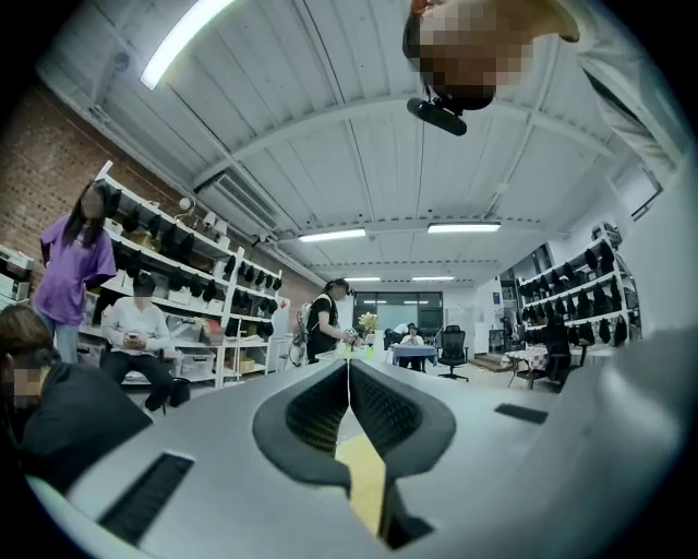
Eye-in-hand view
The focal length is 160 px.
Q1. Taking 0.7 m as the threshold, is the white ribbed ceiling at (x=360, y=143) beyond it from the camera? Answer yes or no.
A1. Yes.

Q2. please estimate depth for the spot at (x=440, y=262)
Use m. A rough figure will do.
A2. 4.3 m.

Q3. How far apart, point to point, are the white ribbed ceiling at (x=360, y=143) and the spot at (x=455, y=195)? Use m. A rough figure will do.
A3. 1.6 m.

Q4. what depth is the spot at (x=424, y=310) at
Use m. A rough figure will do.
A4. 5.3 m.

Q5. Given the spot at (x=416, y=273) and the spot at (x=455, y=195), return the one closer to the camera.
A5. The spot at (x=455, y=195).

Q6. Estimate the real-world distance between the spot at (x=317, y=224) and the spot at (x=242, y=163). Use m. A rough figure will do.
A6. 1.7 m.

Q7. In this picture, how far from the camera is the spot at (x=242, y=163)? Use m. A rough figure will do.
A7. 1.7 m.

Q8. I'm trying to tell which is farther from the camera, the spot at (x=317, y=224) or the spot at (x=493, y=358).
A8. The spot at (x=493, y=358).

